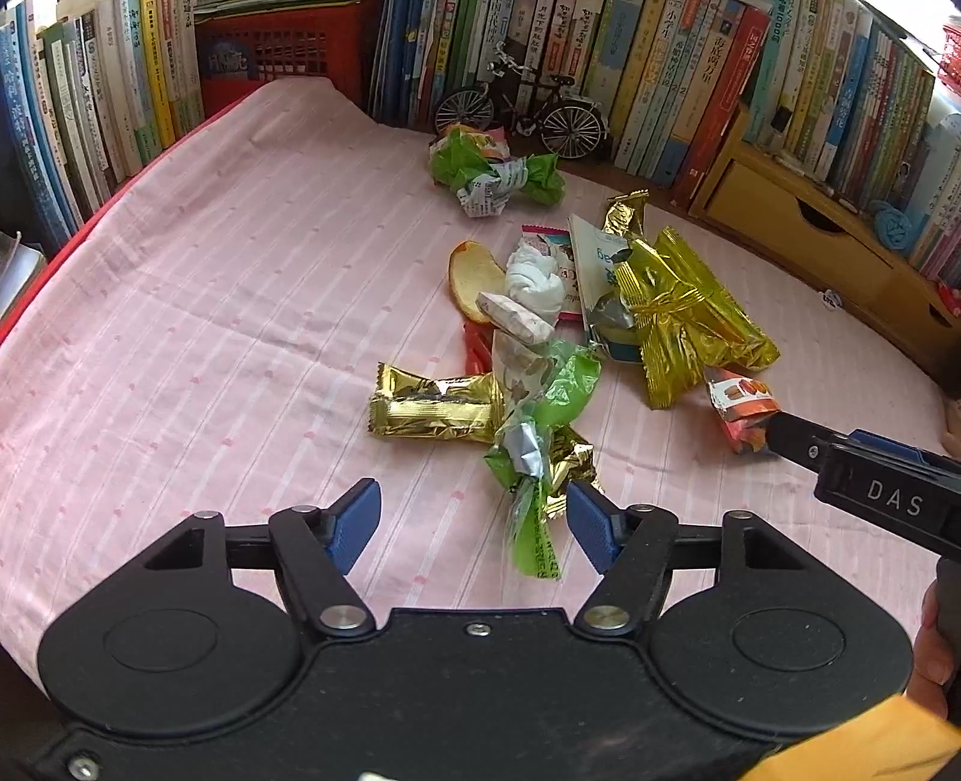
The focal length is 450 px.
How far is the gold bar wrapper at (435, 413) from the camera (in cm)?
24.0
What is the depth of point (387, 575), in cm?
20.4
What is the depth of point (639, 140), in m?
0.40
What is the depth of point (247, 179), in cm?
33.9
